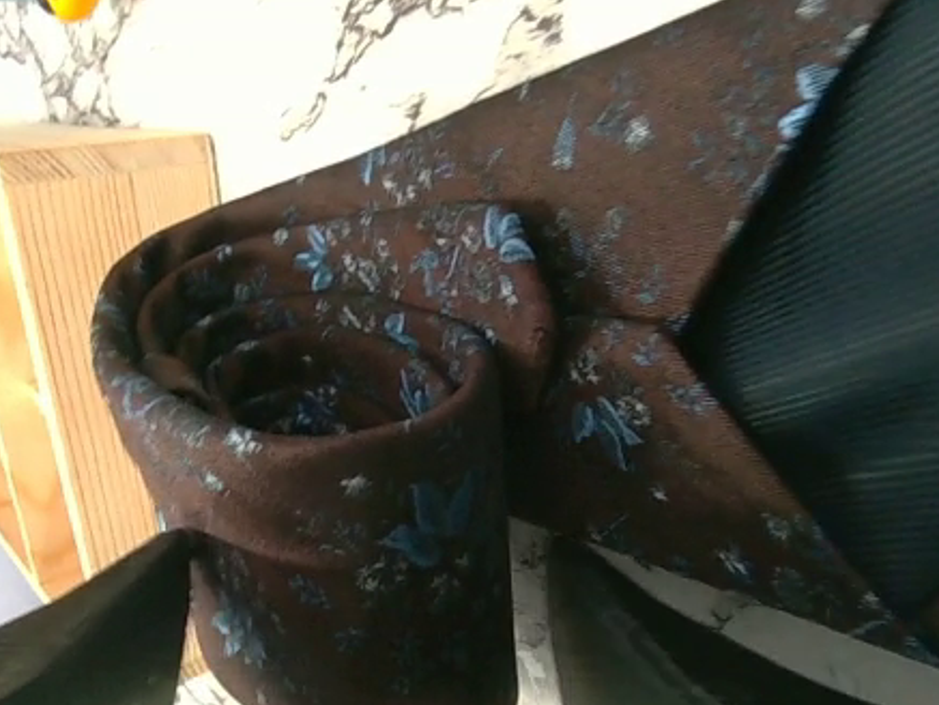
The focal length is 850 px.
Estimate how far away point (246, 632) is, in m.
0.130
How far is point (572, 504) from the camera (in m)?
0.133
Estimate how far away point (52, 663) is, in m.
0.089
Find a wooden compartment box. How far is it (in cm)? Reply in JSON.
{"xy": [5, 222], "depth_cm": 19.4}
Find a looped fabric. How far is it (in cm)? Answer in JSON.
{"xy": [531, 308], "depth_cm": 11.8}
